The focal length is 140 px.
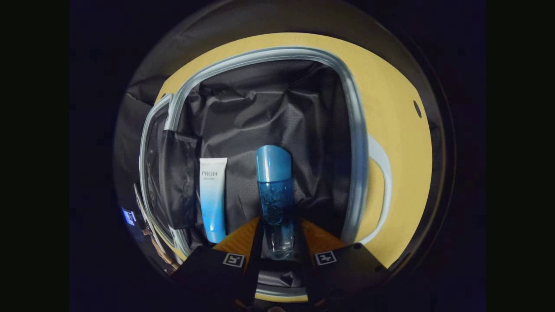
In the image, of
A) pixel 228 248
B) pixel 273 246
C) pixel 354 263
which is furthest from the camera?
pixel 273 246

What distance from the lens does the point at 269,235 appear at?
141 mm

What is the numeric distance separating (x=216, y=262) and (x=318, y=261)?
0.201 feet

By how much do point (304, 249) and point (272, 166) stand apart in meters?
0.091

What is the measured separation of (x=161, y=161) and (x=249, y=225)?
16.1cm

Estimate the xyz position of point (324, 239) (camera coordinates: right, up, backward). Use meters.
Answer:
(0.040, -0.064, -0.096)

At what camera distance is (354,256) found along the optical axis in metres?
0.062

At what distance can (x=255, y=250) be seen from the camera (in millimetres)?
88

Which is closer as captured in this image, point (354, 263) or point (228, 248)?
point (354, 263)

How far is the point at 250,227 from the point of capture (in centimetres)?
12.4

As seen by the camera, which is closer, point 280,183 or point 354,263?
point 354,263

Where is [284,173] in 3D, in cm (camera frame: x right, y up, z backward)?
(1.0, -0.5, -14.4)

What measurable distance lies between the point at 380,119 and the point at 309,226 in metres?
0.188

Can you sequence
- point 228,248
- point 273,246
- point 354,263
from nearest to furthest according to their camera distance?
point 354,263
point 228,248
point 273,246

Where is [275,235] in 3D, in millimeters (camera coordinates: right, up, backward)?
(1, -82, -139)

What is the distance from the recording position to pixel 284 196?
143 mm

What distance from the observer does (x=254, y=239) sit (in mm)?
102

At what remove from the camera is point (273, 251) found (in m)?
0.139

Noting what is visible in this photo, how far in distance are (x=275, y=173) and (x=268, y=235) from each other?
0.077 meters

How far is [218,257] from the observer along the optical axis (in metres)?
0.068

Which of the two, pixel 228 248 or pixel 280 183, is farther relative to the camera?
pixel 280 183

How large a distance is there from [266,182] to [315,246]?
8.3 centimetres

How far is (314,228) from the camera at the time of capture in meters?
0.116
